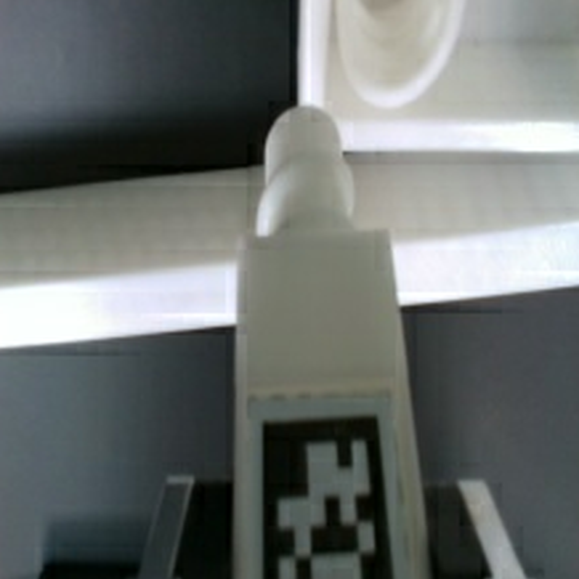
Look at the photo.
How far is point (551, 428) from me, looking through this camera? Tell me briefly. It's roughly 0.271 m from the lens.
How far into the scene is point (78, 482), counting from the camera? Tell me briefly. The camera is 0.287 m from point (78, 482).
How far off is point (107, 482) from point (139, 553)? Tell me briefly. ~0.071 m
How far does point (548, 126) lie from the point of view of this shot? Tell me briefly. About 0.134 m from the camera.
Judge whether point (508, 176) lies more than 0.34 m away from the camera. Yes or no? No
